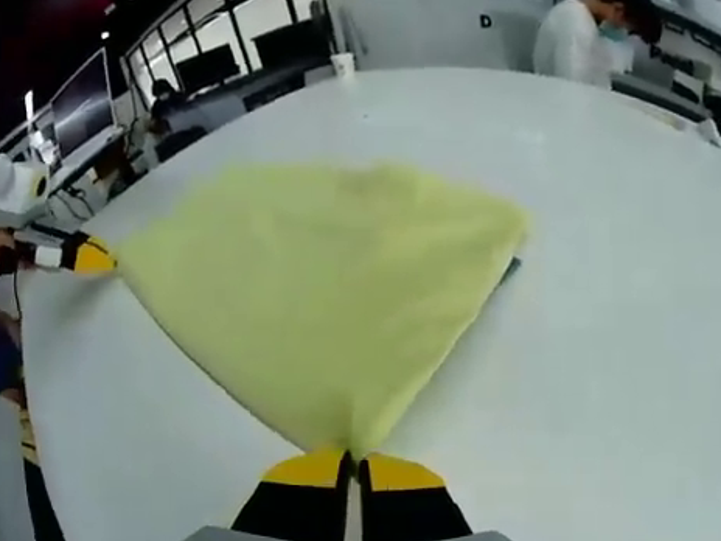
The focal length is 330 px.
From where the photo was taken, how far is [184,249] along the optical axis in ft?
0.94

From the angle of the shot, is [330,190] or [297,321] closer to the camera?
[297,321]

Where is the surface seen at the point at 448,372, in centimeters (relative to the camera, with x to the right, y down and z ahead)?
(4.4, 5.0, 15.4)

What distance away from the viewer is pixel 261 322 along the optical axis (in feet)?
0.62

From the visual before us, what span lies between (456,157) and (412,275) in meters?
0.21

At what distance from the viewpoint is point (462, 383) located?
148mm

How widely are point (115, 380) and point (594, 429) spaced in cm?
30.0

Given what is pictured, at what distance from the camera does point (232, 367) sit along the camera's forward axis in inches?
6.66

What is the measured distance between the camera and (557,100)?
20.46 inches

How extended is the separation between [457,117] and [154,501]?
0.55m

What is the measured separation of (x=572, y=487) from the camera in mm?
96

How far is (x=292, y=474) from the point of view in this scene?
0.264 feet

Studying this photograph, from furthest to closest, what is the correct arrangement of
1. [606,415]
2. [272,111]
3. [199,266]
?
1. [272,111]
2. [199,266]
3. [606,415]

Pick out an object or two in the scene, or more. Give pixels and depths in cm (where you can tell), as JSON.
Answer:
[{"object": "worktop", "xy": [636, 286]}, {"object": "garment", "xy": [325, 286], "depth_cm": 19.9}]

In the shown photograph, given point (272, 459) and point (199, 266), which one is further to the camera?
point (199, 266)

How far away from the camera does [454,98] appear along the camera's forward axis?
1.793ft

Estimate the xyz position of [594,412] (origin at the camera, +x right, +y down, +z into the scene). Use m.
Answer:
(0.115, 0.065, 0.119)

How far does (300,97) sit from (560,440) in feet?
3.09
